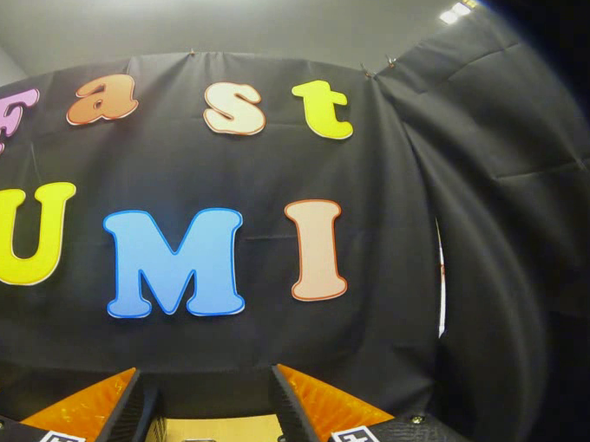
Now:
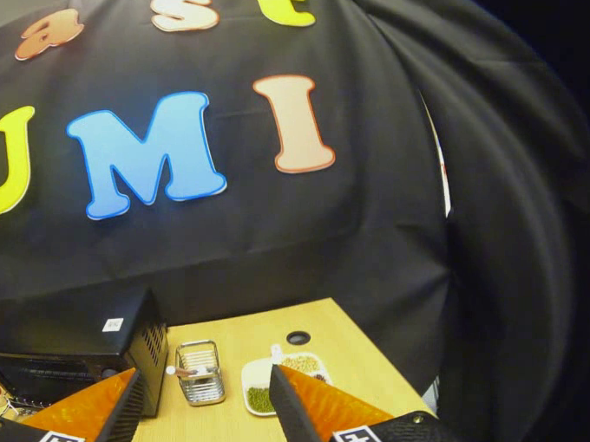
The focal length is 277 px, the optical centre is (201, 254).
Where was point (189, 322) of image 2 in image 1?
[190, 418]
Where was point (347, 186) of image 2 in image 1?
[353, 313]
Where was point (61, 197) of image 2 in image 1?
[84, 285]
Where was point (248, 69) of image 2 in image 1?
[283, 188]
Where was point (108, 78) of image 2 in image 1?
[152, 178]
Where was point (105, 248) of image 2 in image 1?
[119, 344]
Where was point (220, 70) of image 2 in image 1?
[258, 186]
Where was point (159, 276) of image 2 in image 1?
[164, 378]
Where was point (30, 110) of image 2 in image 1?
[71, 188]
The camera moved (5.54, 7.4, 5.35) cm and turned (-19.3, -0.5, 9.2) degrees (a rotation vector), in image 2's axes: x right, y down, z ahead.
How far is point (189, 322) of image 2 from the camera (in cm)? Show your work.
In image 1: (190, 418)
Lens distortion: too large to triangulate
Estimated depth ≈ 70.1 cm
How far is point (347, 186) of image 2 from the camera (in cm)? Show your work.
In image 1: (353, 313)
Lens distortion: too large to triangulate
Estimated depth ≈ 58.7 cm
